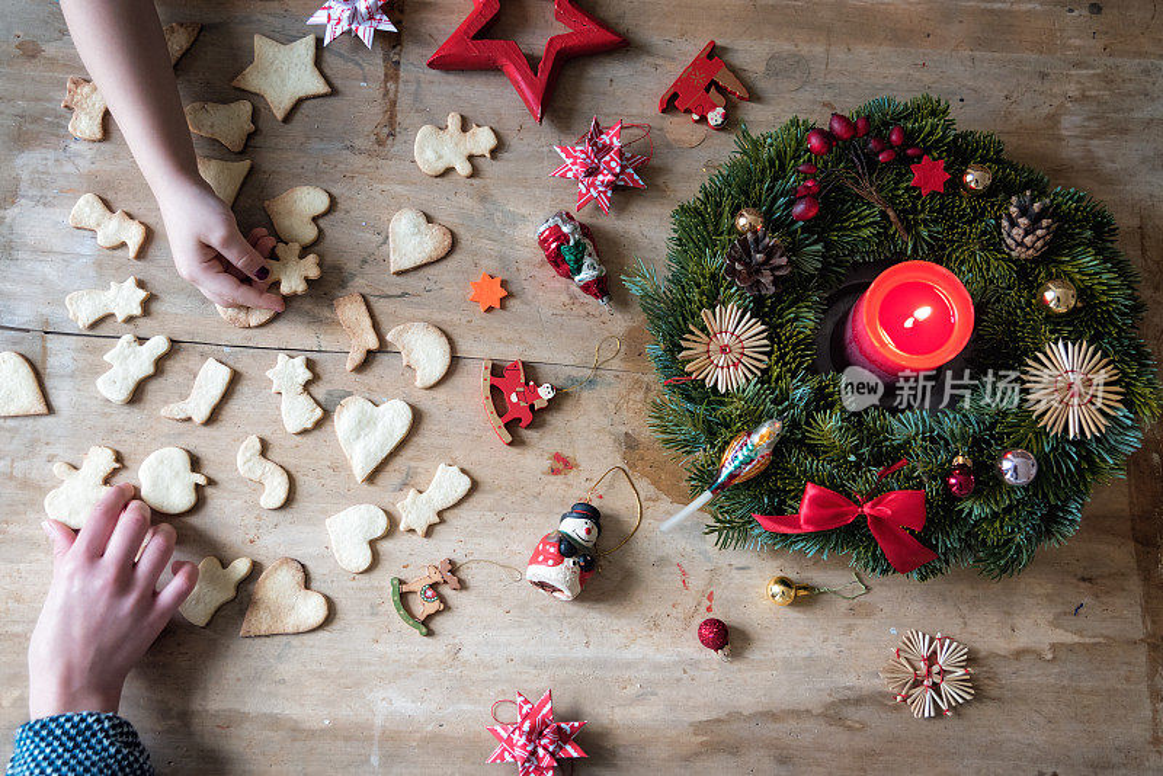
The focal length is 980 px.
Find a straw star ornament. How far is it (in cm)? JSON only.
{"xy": [1072, 388], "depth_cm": 58.9}
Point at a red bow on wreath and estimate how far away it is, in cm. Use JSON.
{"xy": [875, 513], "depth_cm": 58.7}
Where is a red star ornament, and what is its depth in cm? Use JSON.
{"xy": [599, 164], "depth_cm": 69.7}
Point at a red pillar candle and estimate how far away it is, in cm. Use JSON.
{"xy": [909, 320], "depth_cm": 58.1}
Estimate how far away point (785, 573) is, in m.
0.692
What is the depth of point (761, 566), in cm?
69.3
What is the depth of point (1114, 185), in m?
0.735
